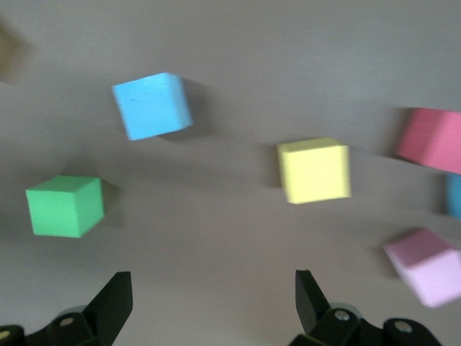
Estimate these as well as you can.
Query: If the camera were centred on the yellow block at (314, 165) and should pan to centre the green block at (66, 207), which pan direction would be an error, left or right?
Result: Right
Query: Is the green block at (66, 207)'s center x pixel coordinate greater than the yellow block at (314, 165)'s?
Result: No
